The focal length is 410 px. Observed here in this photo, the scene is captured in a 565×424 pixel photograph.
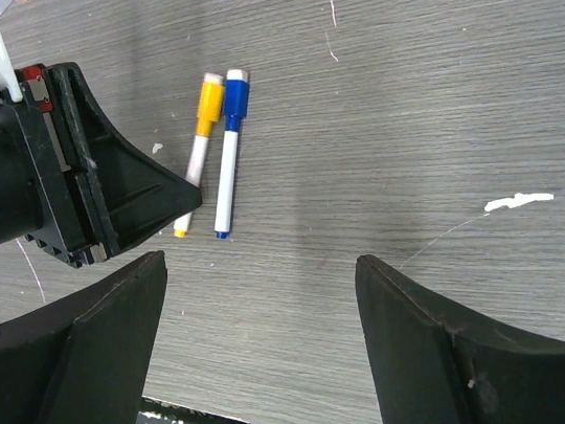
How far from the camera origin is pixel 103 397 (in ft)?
0.301

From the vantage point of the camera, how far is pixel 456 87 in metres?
0.226

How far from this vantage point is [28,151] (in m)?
0.179

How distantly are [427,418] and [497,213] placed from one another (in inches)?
6.42

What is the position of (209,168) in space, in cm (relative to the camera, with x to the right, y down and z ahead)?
(-5.1, -3.1, 28.5)

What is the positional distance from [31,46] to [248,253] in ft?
0.905

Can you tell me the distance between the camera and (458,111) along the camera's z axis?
225 millimetres

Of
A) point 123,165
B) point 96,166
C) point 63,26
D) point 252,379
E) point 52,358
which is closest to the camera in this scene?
point 52,358

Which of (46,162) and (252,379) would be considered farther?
(252,379)

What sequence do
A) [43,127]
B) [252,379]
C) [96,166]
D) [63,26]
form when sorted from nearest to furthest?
[43,127], [96,166], [252,379], [63,26]

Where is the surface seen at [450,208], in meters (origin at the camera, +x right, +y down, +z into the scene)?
(0.092, -0.002, 0.228)

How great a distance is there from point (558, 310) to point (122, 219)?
0.232m

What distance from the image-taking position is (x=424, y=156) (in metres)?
0.233

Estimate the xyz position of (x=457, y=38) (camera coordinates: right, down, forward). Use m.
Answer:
(0.095, -0.094, 0.225)

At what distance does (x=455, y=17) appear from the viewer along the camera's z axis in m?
0.225

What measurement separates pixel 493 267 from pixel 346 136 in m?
0.108

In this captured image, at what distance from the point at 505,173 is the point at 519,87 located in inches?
1.74

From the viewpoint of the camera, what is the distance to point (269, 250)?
26.9 centimetres

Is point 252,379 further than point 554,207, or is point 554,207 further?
point 252,379

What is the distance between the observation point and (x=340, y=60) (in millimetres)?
249

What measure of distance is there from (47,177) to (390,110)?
0.184 meters

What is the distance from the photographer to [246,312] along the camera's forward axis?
276 mm
